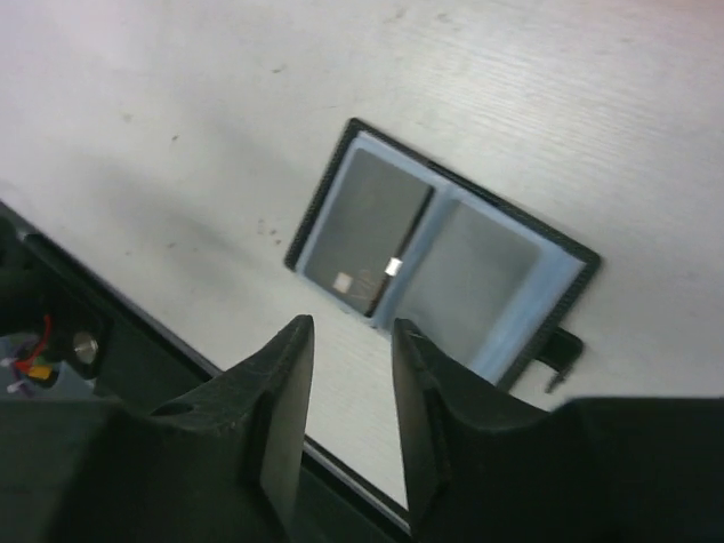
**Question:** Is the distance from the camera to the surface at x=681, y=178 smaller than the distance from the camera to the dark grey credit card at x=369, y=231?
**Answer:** Yes

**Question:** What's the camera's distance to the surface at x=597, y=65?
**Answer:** 20.7 centimeters.

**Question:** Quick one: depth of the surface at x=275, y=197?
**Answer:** Looks like 29.6 centimeters.

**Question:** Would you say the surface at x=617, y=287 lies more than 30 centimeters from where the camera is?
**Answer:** No

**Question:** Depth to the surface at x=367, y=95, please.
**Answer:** Roughly 25.8 centimeters.

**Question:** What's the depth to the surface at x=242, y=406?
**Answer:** Approximately 7.4 centimeters.

